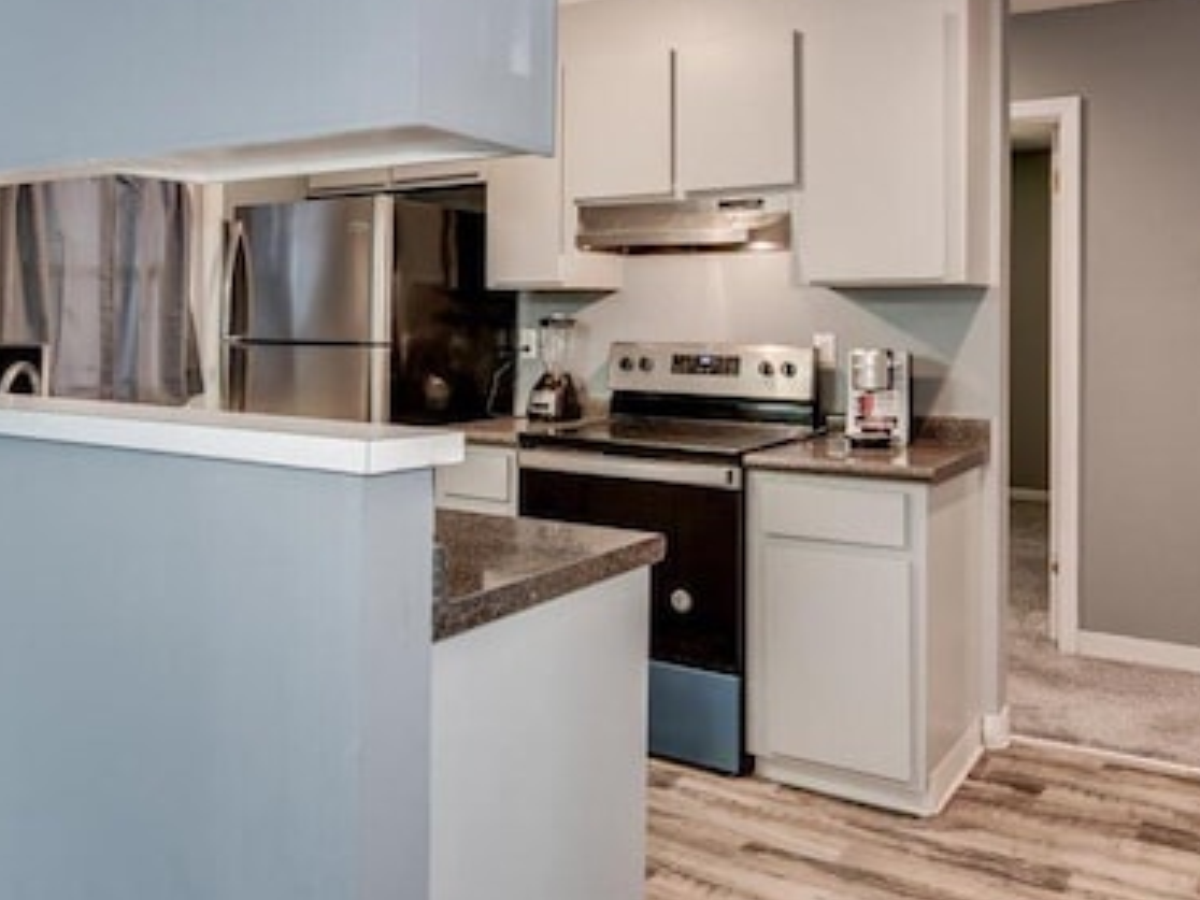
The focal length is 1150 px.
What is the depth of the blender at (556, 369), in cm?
412.5
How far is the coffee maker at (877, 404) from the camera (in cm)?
343.9
